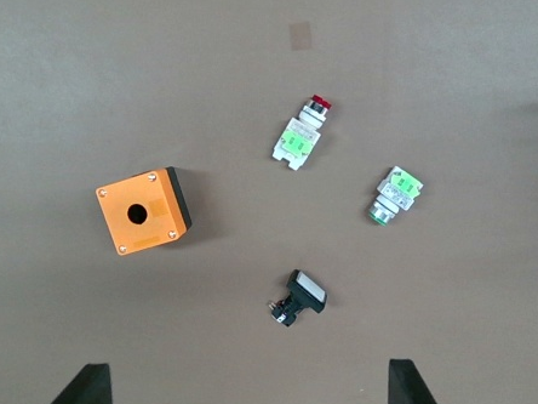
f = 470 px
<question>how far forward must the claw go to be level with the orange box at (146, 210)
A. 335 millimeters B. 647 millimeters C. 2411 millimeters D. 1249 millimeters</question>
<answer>A</answer>
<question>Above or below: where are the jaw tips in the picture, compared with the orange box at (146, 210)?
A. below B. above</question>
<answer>A</answer>
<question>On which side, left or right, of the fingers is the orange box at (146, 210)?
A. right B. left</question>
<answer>B</answer>
